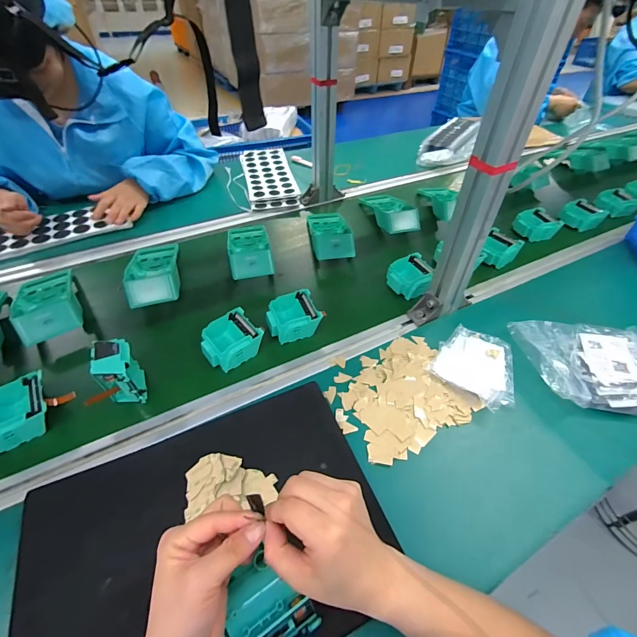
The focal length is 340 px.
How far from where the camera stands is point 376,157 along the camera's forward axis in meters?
1.01

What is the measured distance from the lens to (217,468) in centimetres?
39.7

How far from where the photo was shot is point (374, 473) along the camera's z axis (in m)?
0.41

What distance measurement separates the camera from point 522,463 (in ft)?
1.41

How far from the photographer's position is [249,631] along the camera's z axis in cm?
28.9

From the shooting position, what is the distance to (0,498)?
398 mm

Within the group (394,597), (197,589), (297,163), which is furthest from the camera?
(297,163)

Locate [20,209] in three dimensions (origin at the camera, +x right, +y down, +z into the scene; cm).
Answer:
(-58.9, -21.9, 68.0)

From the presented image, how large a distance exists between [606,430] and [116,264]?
0.87 meters

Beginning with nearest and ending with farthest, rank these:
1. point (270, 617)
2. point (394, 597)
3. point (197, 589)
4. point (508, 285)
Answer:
1. point (197, 589)
2. point (394, 597)
3. point (270, 617)
4. point (508, 285)

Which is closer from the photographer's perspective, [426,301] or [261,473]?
[261,473]

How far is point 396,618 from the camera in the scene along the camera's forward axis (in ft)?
0.86

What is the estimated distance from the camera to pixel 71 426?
1.591ft

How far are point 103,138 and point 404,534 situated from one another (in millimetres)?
949

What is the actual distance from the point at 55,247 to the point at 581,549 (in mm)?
1571

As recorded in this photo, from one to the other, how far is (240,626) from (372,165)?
1.03 meters

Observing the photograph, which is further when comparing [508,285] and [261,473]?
[508,285]

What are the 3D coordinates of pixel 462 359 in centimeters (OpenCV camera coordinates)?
(22.0, 6.0, 51.2)

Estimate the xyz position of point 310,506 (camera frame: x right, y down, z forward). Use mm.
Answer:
(-5, 140, 261)

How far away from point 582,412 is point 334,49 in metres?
0.74

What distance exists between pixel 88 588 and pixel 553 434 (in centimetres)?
55.8

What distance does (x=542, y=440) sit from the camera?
448 millimetres

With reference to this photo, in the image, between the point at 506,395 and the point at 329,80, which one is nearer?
the point at 506,395
